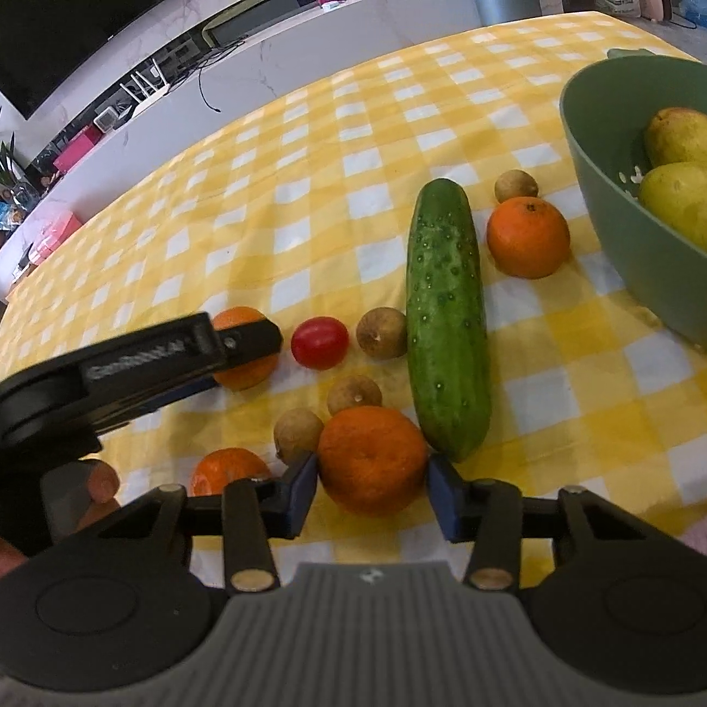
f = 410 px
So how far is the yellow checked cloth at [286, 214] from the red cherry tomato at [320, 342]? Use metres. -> 0.144
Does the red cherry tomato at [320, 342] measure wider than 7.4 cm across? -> nope
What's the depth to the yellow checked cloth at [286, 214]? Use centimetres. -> 29.7
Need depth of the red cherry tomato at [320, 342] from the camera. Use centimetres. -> 20.7
